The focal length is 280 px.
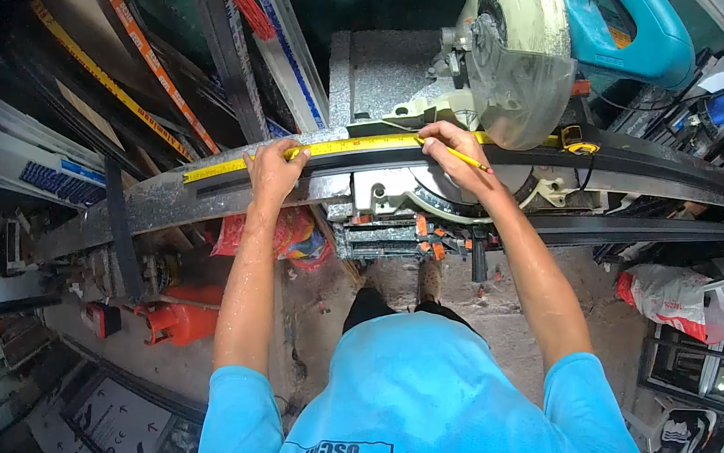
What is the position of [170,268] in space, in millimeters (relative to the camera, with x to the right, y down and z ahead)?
(-1058, 193, 1290)

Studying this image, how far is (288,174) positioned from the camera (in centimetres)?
44.6

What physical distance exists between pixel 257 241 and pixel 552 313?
42.2 cm

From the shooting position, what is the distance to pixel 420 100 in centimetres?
44.3

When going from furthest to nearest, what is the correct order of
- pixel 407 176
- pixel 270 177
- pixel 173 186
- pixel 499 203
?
pixel 173 186 > pixel 407 176 > pixel 270 177 > pixel 499 203

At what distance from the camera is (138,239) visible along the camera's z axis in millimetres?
920

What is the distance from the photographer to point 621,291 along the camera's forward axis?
104.2 centimetres

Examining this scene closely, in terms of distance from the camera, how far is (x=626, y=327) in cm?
102.4

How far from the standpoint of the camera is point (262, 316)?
13.42 inches

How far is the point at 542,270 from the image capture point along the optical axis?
32.2 centimetres

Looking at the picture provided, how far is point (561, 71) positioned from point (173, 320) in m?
1.483

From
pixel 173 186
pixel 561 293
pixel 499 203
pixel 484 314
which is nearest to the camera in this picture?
pixel 561 293

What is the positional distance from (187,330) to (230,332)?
1130 mm

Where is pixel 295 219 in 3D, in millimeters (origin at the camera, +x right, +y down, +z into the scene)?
(-248, -27, 1040)

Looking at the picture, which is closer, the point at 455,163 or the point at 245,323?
the point at 245,323

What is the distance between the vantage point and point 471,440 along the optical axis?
0.192 m

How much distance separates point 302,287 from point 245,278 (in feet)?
3.692

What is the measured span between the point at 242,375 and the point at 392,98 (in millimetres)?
612

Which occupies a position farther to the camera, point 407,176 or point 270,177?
point 407,176

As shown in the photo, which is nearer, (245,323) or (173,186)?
(245,323)

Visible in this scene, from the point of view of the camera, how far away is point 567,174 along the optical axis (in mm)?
463

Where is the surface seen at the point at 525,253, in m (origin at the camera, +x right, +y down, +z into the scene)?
(0.221, 0.031, 0.339)

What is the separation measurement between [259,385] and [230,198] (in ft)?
1.405
